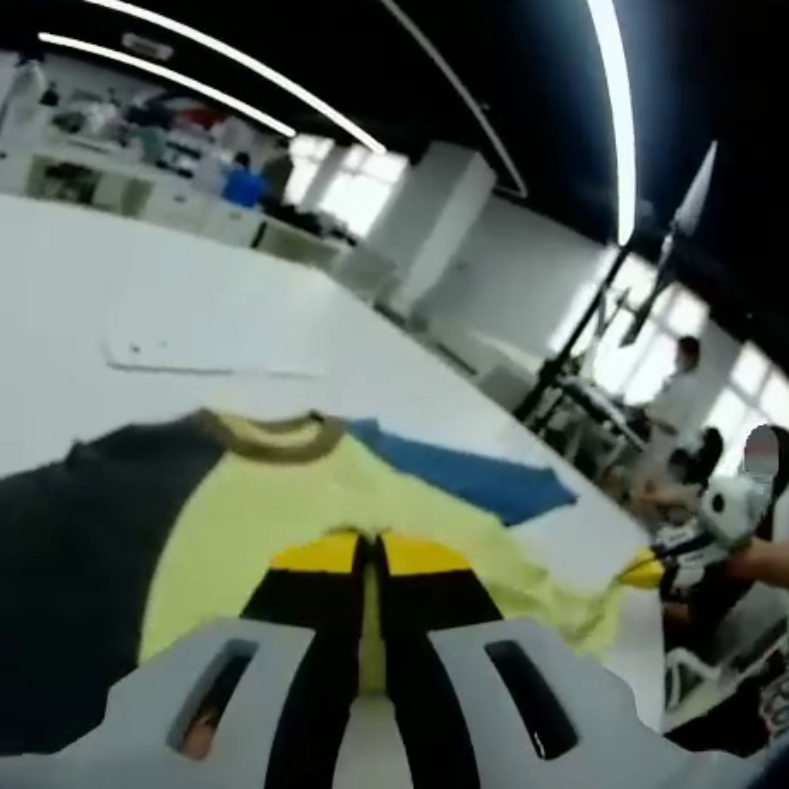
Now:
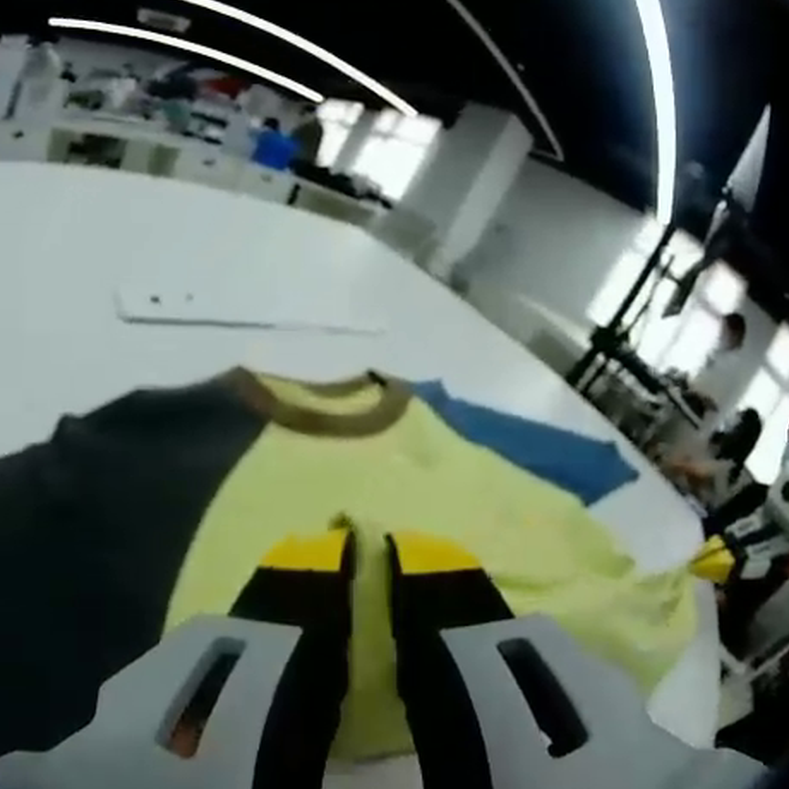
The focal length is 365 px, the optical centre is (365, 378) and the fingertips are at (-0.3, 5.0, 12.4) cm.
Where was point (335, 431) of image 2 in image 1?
[280, 460]
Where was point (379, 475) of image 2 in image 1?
[317, 499]
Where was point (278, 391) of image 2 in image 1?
[235, 428]
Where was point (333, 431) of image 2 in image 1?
[278, 460]
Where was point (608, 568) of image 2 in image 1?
[526, 581]
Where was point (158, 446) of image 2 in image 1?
[147, 467]
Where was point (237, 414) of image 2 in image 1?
[202, 445]
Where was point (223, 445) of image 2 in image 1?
[187, 470]
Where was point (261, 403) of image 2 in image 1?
[222, 437]
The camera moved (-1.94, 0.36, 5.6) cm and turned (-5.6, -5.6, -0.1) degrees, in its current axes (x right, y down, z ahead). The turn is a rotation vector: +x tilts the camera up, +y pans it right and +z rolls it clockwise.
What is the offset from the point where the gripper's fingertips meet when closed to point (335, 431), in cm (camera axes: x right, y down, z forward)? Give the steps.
Same point in image 1: (280, 460)
Lens distortion: too large to triangulate
Estimated depth ≈ 20.6 cm
Right of the camera = (x - centre x) * depth / focal length = (335 - 365) * 20.6 / 365 = -1.7 cm
Down from the camera = (y - centre y) * depth / focal length = (431 - 378) * 20.6 / 365 = 3.0 cm
From the fingertips = (right, down, depth) - fingertips = (-1.7, 3.0, 20.6) - (-0.3, 5.0, 12.4) = (-1.4, -2.0, 8.2) cm
Would the fingertips close on that exact spot? no
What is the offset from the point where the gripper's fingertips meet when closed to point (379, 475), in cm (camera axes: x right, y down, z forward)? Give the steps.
Same point in image 1: (317, 499)
Lens distortion: too large to triangulate
Estimated depth ≈ 19.5 cm
Right of the camera = (x - centre x) * depth / focal length = (379 - 365) * 19.5 / 365 = 0.7 cm
Down from the camera = (y - centre y) * depth / focal length = (475 - 378) * 19.5 / 365 = 5.2 cm
From the fingertips = (right, down, depth) - fingertips = (0.7, 5.2, 19.5) - (-0.3, 5.0, 12.4) = (1.0, 0.2, 7.1) cm
Would the fingertips close on that exact spot? no
